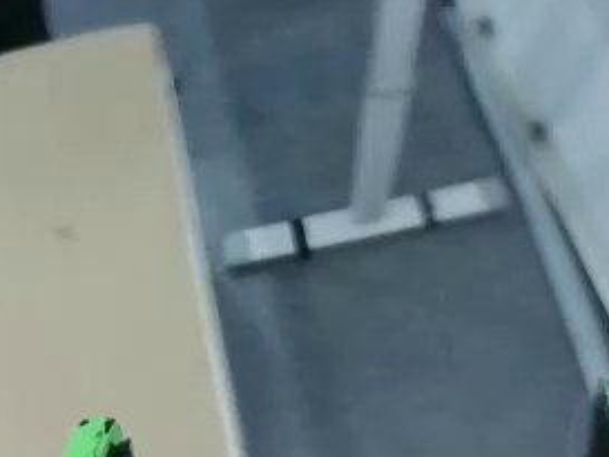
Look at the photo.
Question: At what distance from the camera does pixel [219, 119] appear? A rough figure will do.
Answer: ~1.6 m

Question: At what distance from the camera does pixel [433, 310] appear? A rough figure will do.
Answer: ~1.3 m

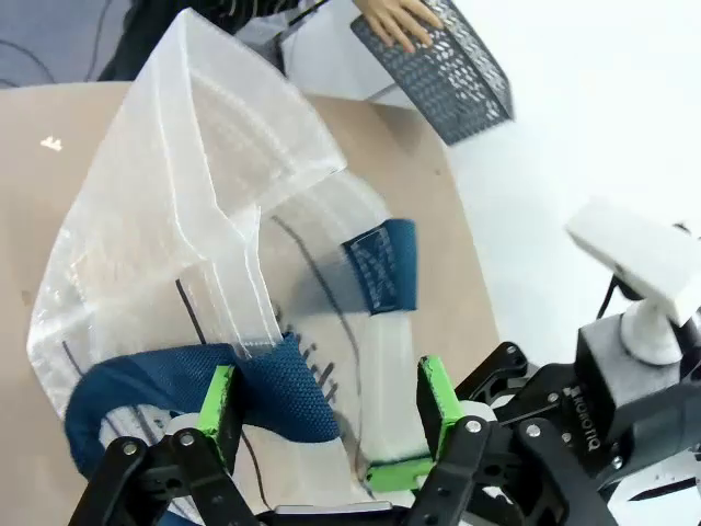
Question: At what distance from the camera does pixel [278, 470] appear? A rough figure will do.
Answer: ~0.4 m

Question: At what distance from the camera does pixel [343, 48] appear? A rough figure will do.
Answer: ~1.5 m

